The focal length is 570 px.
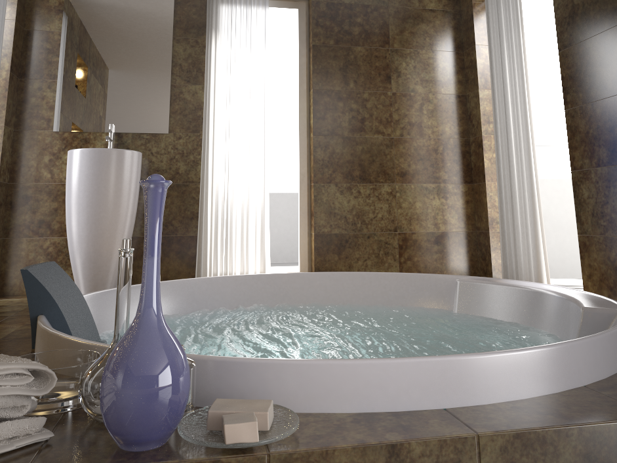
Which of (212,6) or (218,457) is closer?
(218,457)

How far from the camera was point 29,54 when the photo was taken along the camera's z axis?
380 cm

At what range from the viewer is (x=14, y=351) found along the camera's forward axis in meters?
1.62

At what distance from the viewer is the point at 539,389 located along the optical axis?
1184 mm

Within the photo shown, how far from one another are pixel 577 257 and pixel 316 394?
11.6 ft

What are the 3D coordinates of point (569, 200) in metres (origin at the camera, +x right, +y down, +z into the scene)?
(1.87, -0.22, 4.11)

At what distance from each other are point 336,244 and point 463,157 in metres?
1.23

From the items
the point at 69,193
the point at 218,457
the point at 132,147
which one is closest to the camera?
the point at 218,457

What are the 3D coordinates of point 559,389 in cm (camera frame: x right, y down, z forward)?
(49, 30, 121)

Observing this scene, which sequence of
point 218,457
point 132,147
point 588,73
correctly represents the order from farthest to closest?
point 132,147, point 588,73, point 218,457

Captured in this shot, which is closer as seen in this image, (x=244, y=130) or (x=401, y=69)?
(x=244, y=130)

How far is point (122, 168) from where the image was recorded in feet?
11.7

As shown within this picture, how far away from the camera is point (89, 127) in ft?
12.7

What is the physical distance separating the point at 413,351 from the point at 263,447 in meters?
0.91

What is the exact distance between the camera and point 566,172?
4.10m

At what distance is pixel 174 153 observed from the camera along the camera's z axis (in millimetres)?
4006

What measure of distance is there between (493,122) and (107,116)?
2733 millimetres

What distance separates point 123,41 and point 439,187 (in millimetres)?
2602

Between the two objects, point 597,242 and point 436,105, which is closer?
point 597,242

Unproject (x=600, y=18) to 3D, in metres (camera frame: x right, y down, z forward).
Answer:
(1.58, -1.13, 2.88)

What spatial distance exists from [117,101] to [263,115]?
1033mm

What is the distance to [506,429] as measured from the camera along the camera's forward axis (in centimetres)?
101

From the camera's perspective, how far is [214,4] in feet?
13.2
